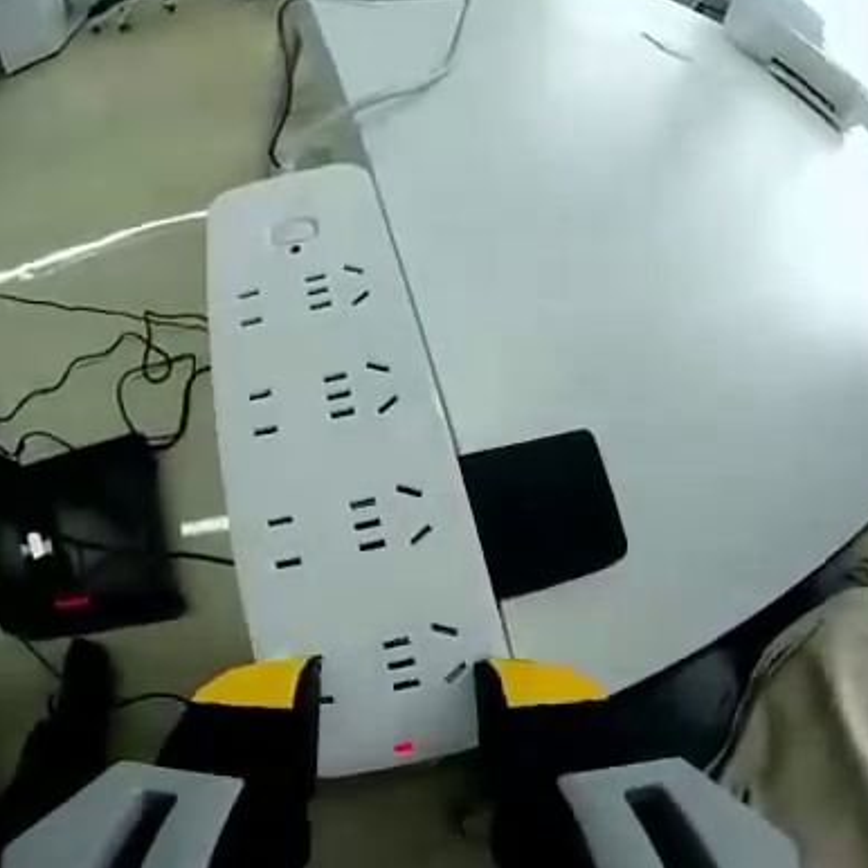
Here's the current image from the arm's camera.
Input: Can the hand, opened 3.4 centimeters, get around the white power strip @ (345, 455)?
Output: nope
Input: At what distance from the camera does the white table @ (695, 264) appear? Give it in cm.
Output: 21.2 centimeters
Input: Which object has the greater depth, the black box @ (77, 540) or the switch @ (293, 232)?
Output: the black box
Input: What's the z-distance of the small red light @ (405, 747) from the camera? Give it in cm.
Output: 11.6 centimeters
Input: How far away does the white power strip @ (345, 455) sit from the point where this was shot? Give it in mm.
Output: 144 millimeters
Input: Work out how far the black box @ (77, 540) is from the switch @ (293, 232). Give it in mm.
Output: 873 millimeters
